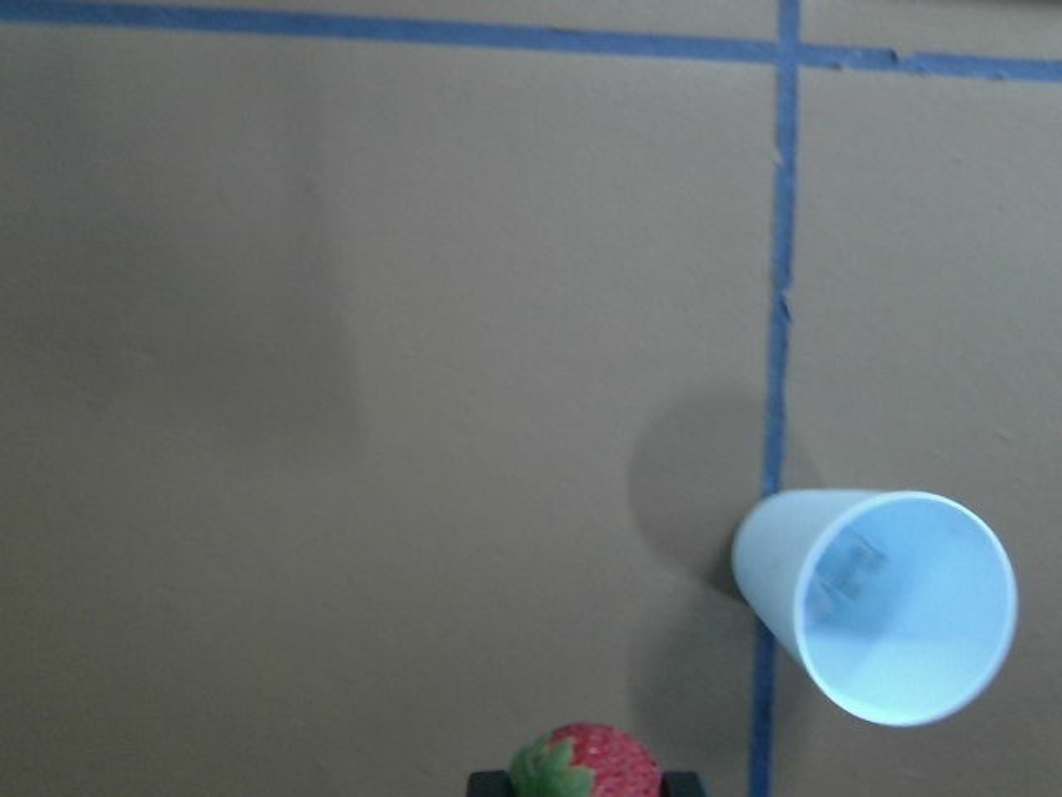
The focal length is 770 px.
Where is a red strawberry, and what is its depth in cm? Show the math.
Position in the image: (584, 759)
Opposite edges: (513, 760), (652, 760)
Span in the image = 652 - 513 = 139 px
Real span ~ 2.7 cm
Depth = focal length * real span / span in the image = 770 * 2.7 / 139 = 15.0 cm
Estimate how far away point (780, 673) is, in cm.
33.4
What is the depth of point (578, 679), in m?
0.33
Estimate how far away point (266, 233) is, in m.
0.31
